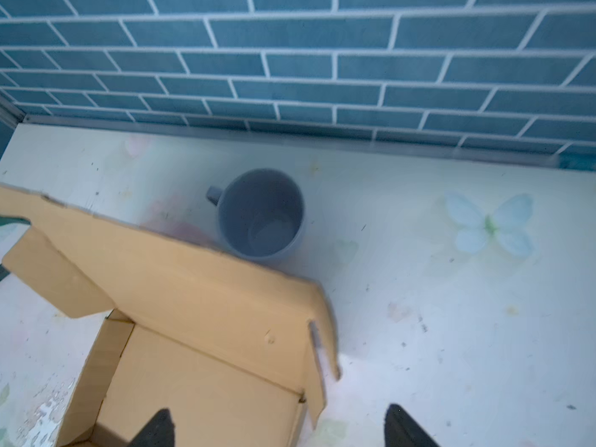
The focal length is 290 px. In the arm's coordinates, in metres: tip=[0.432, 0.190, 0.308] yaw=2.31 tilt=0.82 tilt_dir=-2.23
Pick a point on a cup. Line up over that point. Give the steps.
Cup: at (260, 204)
Spot straight below the gripper: (315, 378)
Error right in the picture ≈ -0.069 m
Error up in the picture ≈ 0.228 m
Picture right, in the arm's axes = (cos(yaw), sin(yaw)) = (cos(2.31), sin(2.31)) = (-0.674, 0.739)
Picture up, in the arm's axes = (-sin(yaw), cos(yaw)) = (-0.739, -0.674)
Move = error right × picture right + error up × picture up = -0.069 × (-0.674, 0.739) + 0.228 × (-0.739, -0.674) = (-0.122, -0.205) m
New position = tip + move = (0.432, 0.190) + (-0.122, -0.205) = (0.310, -0.015) m
Length of the move = √((-0.122)² + (-0.205)²) = 0.239 m
Lined up before the move (within 0.02 m)? 0.239 ≥ 0.02, so no
